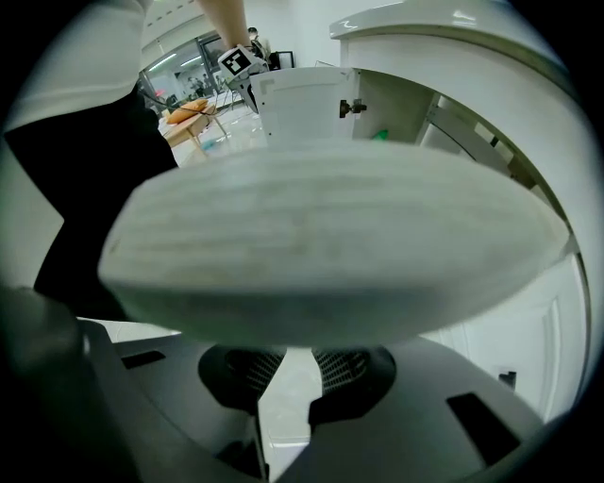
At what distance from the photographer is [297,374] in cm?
48.2

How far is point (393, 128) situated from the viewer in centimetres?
42.4

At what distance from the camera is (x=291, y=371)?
49.0 cm

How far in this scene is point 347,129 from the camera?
404mm

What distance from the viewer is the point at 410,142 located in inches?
19.71

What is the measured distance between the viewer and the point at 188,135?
926 mm

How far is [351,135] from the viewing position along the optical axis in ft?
1.33

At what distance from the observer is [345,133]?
1.388ft
